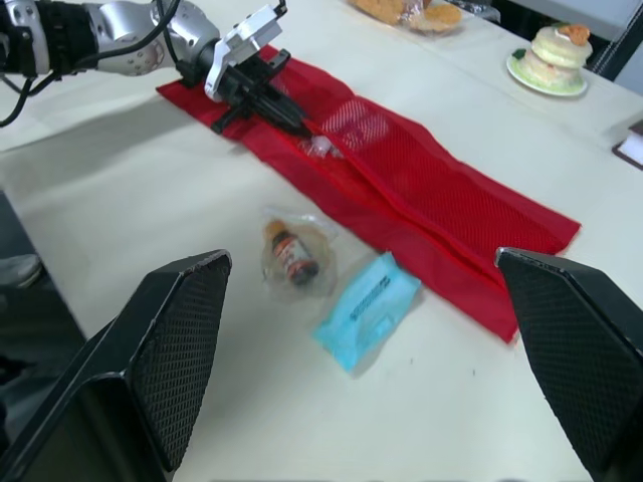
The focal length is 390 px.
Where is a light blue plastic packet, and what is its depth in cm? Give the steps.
Pixel: (372, 306)
Opposite edges: (329, 352), (404, 272)
Apparent size = √((404 - 329)² + (352 - 272)²) = 110 px
Actual size ≈ 8.9 cm
Distance = focal length · actual size / apparent size = 390 · 8.9 / 110 = 31.6 cm
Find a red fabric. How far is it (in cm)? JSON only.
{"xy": [416, 203], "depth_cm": 39.1}
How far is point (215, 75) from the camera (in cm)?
38.6
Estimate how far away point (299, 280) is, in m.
0.333
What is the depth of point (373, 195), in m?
0.394
